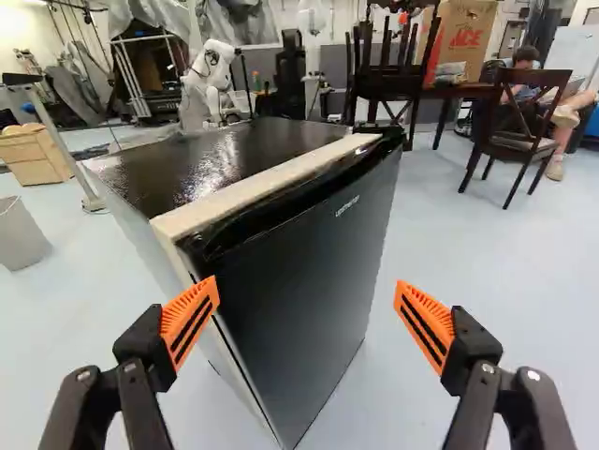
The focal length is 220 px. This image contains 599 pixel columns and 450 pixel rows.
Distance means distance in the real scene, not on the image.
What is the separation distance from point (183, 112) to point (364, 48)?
2.327 metres

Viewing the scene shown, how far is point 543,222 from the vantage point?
154.4 cm

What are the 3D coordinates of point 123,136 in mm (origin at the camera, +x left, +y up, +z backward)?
(3531, 1865, -4141)

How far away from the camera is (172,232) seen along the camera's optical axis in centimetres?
20.5

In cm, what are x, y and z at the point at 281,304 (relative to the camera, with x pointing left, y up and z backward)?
(4.0, -9.8, -31.4)

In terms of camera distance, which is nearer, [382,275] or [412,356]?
[412,356]

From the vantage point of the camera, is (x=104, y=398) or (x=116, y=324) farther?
(x=116, y=324)

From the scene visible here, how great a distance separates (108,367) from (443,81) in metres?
2.911

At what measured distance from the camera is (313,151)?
37.8 centimetres

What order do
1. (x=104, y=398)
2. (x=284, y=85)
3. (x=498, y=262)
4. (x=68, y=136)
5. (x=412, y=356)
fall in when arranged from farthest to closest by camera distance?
(x=68, y=136), (x=284, y=85), (x=498, y=262), (x=412, y=356), (x=104, y=398)

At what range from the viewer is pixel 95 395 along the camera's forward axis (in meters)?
0.094

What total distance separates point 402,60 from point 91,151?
4.865 meters

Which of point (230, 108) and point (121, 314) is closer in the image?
point (121, 314)

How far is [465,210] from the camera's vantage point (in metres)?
1.706

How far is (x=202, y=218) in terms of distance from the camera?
221 millimetres

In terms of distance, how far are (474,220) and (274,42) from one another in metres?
3.594

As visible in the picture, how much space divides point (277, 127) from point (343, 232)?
1.062ft

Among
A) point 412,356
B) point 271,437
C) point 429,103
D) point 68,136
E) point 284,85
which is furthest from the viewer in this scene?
point 68,136

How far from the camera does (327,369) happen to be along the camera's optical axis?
626 mm

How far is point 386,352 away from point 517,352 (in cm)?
51.5

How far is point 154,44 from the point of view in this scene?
3819mm

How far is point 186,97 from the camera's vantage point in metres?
2.770

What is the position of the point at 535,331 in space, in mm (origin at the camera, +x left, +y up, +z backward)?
(-963, -410, -927)
